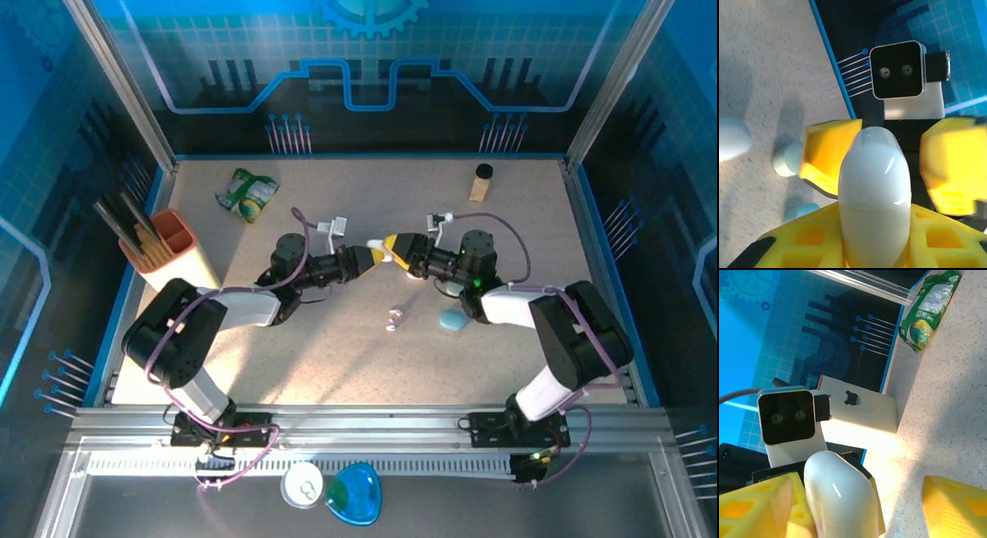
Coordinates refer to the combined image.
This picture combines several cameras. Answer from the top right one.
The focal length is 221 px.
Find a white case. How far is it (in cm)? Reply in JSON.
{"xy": [874, 192], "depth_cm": 5.3}
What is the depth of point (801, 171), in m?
0.121
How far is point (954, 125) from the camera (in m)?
0.106
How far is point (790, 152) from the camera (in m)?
0.297
